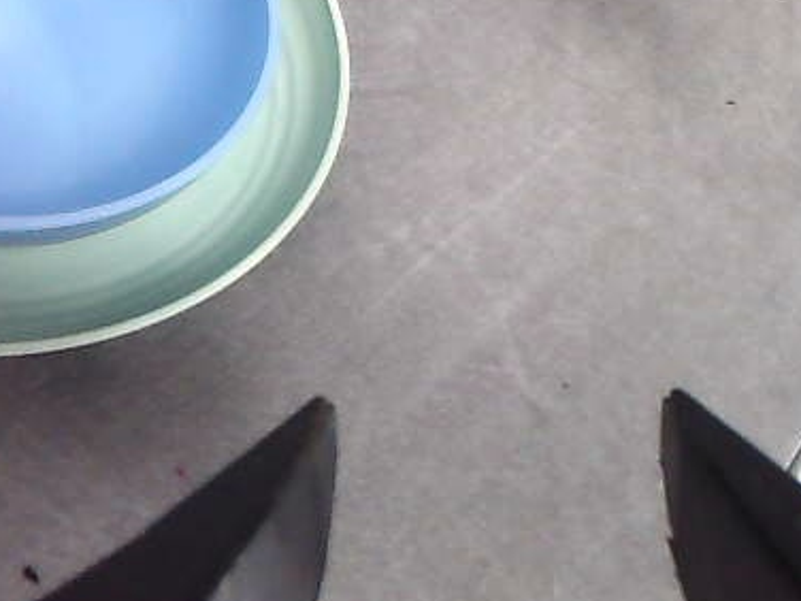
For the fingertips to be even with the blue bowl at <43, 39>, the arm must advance 19.1 cm.
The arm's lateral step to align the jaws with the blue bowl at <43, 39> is 14.1 cm to the left.
